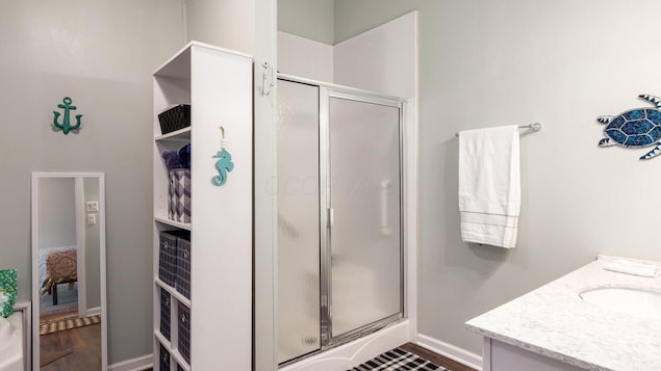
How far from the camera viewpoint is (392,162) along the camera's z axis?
264 centimetres

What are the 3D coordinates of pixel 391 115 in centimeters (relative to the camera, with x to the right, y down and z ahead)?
(44, -50, 262)

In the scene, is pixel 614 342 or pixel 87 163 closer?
pixel 614 342

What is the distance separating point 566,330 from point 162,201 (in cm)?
200

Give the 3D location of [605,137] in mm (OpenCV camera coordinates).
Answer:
(1363, -237, 1807)

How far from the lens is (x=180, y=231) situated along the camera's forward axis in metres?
2.14

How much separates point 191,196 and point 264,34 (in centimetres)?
85

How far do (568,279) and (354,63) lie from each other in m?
2.32

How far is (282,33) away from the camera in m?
2.98

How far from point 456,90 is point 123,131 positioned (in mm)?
2171

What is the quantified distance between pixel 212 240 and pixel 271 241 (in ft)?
0.94

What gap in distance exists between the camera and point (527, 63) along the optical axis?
2085 mm

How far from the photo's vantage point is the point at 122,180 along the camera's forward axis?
230 cm

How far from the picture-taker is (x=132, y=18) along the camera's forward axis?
2.31 meters

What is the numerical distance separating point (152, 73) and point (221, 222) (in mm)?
1232

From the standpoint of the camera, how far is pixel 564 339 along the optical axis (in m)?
0.87

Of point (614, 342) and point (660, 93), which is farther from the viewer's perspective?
point (660, 93)

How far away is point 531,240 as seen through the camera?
6.86 ft

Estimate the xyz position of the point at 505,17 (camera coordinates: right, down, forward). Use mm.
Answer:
(1045, -1008, 2176)

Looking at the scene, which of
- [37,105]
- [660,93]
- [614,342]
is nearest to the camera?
[614,342]

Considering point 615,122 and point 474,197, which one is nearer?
point 615,122

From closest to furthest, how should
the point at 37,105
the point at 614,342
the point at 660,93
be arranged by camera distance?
1. the point at 614,342
2. the point at 660,93
3. the point at 37,105

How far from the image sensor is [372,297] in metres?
2.53
